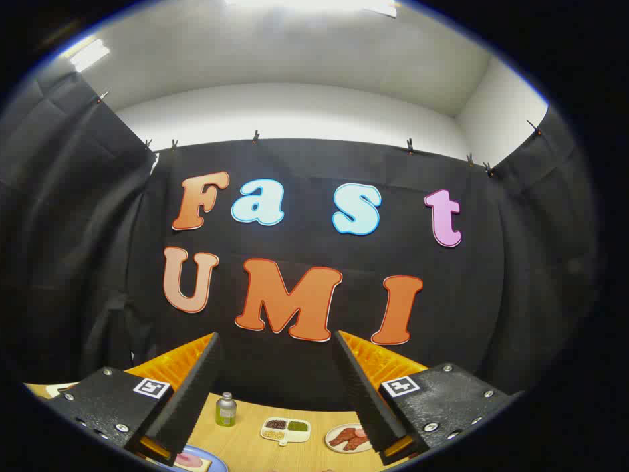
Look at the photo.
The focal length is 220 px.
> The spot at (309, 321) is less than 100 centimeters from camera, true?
Yes.
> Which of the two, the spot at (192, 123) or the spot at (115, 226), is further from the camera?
The spot at (192, 123).
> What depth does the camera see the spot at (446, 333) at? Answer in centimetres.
67 centimeters.
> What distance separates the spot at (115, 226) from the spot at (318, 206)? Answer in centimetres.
103 centimeters.
